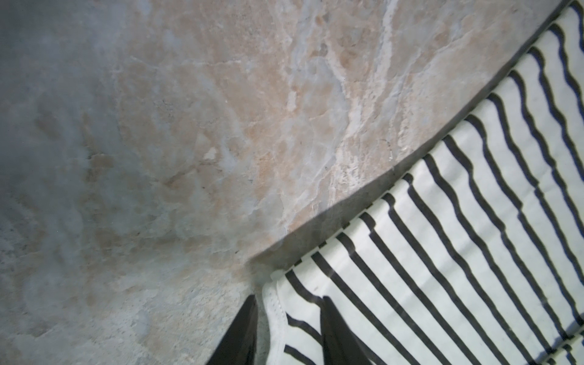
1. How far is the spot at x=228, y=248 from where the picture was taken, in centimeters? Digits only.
12.8
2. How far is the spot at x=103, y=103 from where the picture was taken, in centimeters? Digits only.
10.6
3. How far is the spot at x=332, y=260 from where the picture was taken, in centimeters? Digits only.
13.2
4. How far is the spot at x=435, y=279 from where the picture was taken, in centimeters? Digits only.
15.4
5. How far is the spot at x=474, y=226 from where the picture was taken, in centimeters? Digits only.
15.0
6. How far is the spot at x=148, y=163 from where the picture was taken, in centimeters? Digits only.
11.4
